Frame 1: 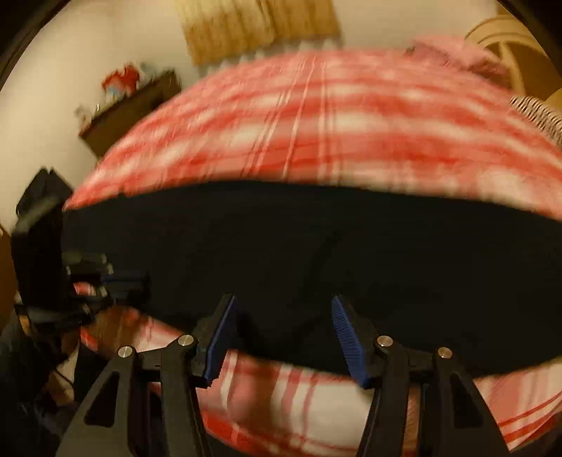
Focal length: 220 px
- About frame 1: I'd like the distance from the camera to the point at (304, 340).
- 4.9 inches
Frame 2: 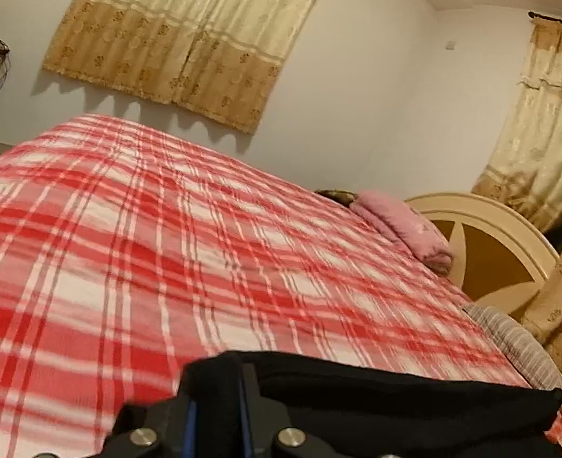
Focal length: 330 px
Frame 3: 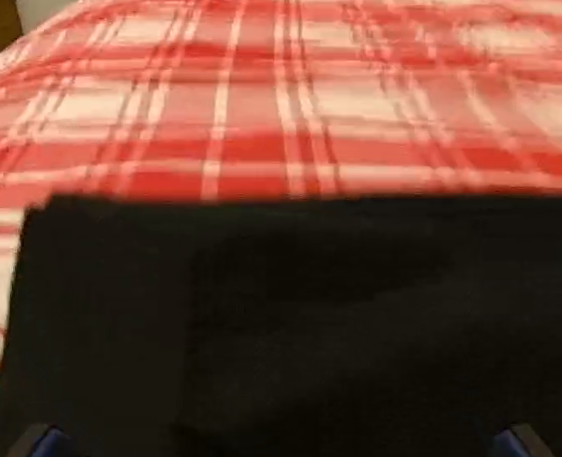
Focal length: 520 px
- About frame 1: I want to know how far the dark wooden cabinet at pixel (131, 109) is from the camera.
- 52.7 inches
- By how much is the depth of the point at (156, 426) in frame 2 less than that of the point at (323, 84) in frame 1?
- 13.3 inches
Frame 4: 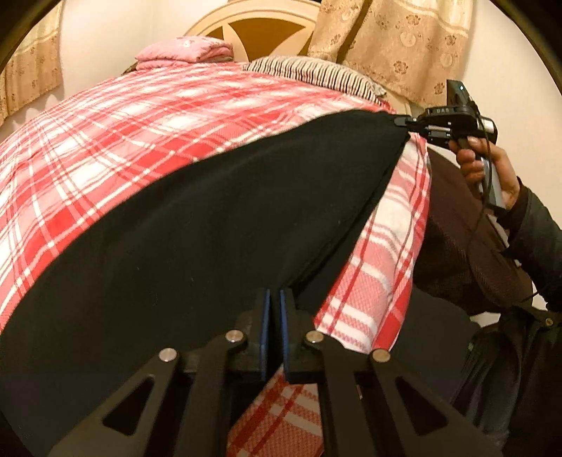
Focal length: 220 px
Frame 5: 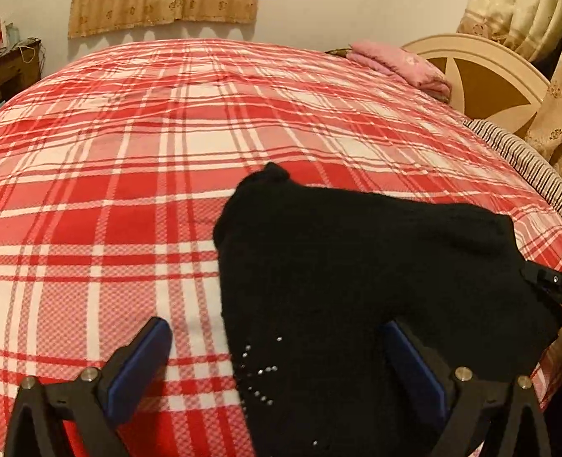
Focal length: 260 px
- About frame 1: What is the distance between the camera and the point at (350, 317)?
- 3.6 inches
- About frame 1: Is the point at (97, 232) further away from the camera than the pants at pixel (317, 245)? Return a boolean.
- true
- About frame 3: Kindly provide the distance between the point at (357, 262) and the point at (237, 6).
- 16.5 inches
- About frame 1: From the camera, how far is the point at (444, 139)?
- 8.1 inches
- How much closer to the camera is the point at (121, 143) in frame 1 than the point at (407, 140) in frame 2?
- 72.3 inches
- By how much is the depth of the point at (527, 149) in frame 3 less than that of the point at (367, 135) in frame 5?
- 2.0 inches
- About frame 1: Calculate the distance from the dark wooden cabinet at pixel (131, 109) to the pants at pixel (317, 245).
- 87.8 inches
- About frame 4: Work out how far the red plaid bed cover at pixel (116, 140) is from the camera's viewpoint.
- 9.2 inches
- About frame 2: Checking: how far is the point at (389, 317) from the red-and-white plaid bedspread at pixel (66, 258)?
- 22.9 inches
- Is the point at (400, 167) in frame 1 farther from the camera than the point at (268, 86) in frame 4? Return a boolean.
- false
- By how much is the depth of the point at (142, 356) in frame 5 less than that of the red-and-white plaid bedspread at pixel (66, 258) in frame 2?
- 7.0 inches
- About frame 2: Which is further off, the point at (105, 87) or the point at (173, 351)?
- the point at (105, 87)
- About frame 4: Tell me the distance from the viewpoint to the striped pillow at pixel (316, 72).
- 27.3 inches
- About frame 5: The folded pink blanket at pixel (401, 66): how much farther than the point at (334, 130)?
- 28.5 inches
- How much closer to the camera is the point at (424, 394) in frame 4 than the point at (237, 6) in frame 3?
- 17.9 inches
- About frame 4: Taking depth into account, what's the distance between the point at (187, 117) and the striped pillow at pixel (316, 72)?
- 28.2 inches
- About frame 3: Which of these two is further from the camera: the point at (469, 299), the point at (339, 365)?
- the point at (469, 299)
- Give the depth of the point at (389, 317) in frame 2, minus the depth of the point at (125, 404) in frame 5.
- 22.3 inches
